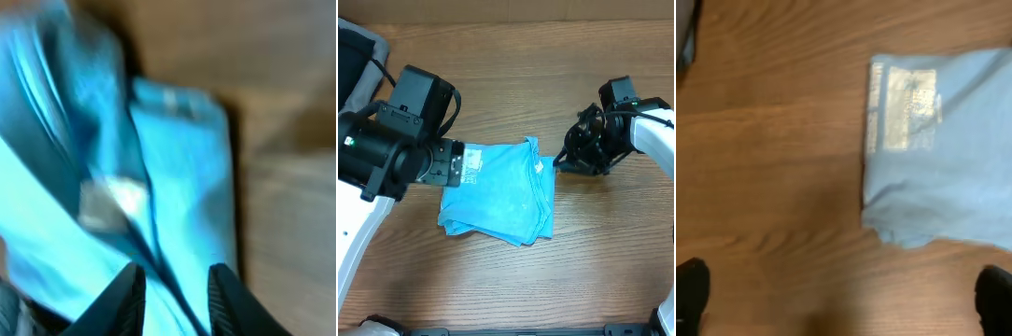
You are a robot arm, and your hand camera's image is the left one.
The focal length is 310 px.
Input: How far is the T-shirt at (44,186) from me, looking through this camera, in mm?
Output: 149 millimetres.
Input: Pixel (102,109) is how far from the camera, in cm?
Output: It's roughly 12.9 centimetres from the lens.
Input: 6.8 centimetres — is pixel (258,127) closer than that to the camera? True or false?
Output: False
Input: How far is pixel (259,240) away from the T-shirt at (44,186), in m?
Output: Roughly 0.103 metres.
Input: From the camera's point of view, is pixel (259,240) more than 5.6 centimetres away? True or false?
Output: True
